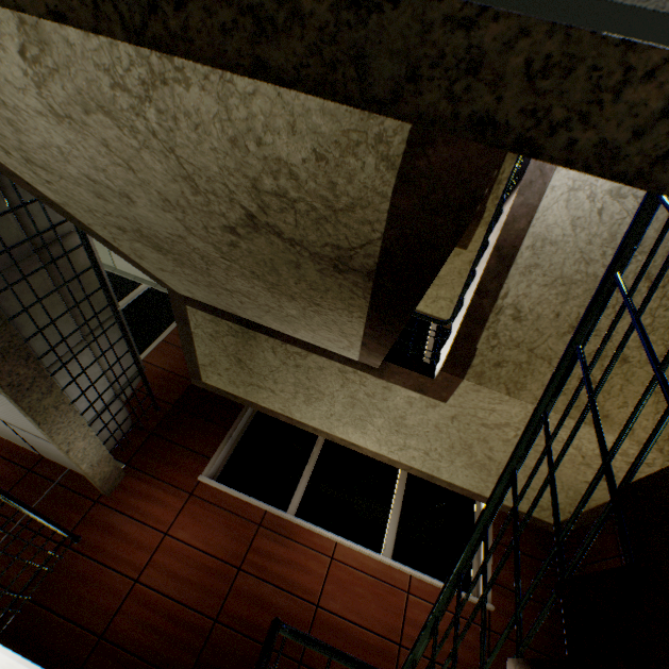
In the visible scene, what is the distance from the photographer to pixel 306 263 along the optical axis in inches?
64.9

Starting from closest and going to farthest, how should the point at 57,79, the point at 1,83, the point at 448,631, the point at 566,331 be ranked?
1. the point at 57,79
2. the point at 1,83
3. the point at 448,631
4. the point at 566,331

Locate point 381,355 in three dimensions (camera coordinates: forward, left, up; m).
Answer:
(3.04, -0.42, -0.19)

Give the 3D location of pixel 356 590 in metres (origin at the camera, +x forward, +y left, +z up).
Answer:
(4.11, -0.27, -3.07)

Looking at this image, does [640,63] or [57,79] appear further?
[57,79]

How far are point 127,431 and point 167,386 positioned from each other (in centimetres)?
90

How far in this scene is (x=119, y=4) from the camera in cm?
57

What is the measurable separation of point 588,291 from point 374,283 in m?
2.66

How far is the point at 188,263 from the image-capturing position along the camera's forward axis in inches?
98.9

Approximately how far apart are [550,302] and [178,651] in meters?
5.11

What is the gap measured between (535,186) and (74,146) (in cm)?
335

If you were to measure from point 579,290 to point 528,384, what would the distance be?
99 cm

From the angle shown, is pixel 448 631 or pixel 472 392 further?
pixel 472 392

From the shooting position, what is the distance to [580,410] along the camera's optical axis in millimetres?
3337

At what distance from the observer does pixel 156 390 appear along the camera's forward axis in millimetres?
5439

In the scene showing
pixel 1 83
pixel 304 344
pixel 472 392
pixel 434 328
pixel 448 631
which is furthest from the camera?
pixel 434 328

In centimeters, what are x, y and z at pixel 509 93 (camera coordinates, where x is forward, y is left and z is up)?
(48, -25, 35)

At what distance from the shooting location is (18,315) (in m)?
2.74

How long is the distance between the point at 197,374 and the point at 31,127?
4.35 metres

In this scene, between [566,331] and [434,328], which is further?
[434,328]

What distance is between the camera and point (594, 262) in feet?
10.1

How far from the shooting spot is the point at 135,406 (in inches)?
205

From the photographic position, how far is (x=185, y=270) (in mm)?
2779
